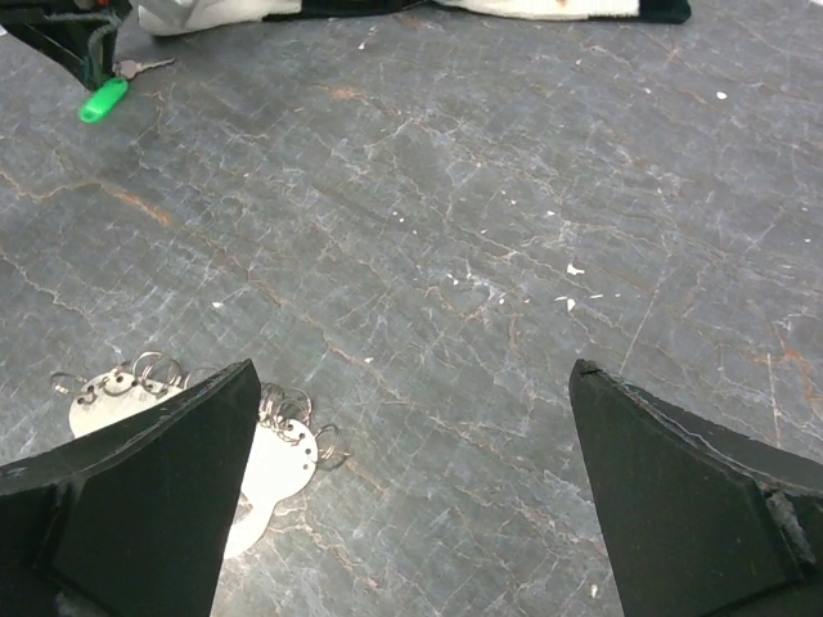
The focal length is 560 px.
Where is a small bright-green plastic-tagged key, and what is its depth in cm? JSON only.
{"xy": [109, 95], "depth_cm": 43.9}
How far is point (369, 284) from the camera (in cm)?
35.5
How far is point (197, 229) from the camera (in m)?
0.38
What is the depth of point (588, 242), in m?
0.36
